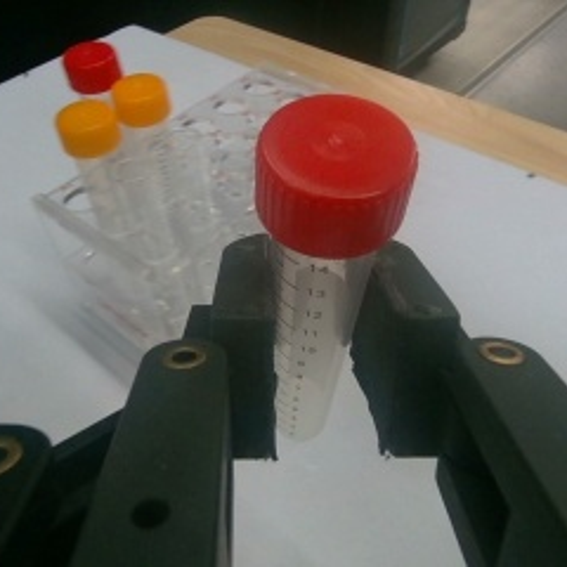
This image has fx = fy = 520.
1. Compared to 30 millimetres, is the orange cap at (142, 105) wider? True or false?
false
